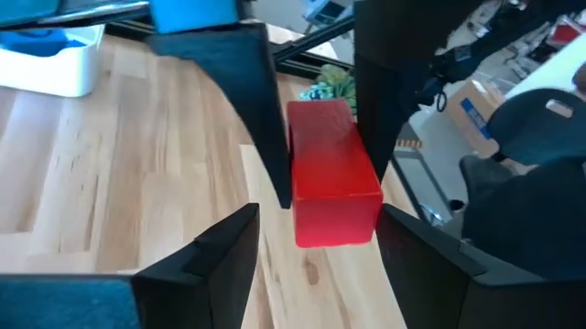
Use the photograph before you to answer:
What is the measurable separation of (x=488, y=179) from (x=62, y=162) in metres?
1.31

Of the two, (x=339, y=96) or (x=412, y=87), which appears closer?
(x=412, y=87)

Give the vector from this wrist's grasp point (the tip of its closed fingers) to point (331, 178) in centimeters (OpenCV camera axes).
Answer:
(0.3, -1.5, -0.7)

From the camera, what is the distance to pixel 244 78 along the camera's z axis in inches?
3.48

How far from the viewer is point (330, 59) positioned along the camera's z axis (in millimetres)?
696

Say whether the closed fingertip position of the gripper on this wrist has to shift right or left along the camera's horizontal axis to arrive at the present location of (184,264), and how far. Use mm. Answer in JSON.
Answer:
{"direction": "left", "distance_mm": 34}

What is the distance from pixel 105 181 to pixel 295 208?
0.32 metres

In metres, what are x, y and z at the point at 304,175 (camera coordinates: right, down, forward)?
(0.003, 0.003, 0.104)

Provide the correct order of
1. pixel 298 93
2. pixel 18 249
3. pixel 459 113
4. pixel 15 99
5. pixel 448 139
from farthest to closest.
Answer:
1. pixel 459 113
2. pixel 448 139
3. pixel 298 93
4. pixel 15 99
5. pixel 18 249

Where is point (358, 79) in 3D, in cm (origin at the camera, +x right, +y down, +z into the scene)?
(2.2, -3.1, 10.4)

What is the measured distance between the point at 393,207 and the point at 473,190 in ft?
3.95

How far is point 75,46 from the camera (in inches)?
15.14

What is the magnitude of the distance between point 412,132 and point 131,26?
2.47 metres

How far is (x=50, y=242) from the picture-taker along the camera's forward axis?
0.28 meters

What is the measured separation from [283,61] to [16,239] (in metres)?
0.50

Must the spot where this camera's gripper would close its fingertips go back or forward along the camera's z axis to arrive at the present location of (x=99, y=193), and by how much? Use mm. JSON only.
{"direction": "forward", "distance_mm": 215}

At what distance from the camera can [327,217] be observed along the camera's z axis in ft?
0.34

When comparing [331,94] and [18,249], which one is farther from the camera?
[331,94]

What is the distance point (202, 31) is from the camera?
7.5cm

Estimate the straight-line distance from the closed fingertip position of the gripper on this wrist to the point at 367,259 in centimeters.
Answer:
35.6

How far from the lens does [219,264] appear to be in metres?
0.06

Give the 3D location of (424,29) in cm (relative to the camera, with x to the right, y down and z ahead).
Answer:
(3.6, -3.8, 8.1)

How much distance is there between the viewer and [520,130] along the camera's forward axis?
118.2 centimetres

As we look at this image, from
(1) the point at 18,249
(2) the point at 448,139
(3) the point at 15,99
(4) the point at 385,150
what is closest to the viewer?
(4) the point at 385,150

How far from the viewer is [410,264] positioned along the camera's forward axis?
3.24 inches

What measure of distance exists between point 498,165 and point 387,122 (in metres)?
1.43

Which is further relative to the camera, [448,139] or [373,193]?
[448,139]
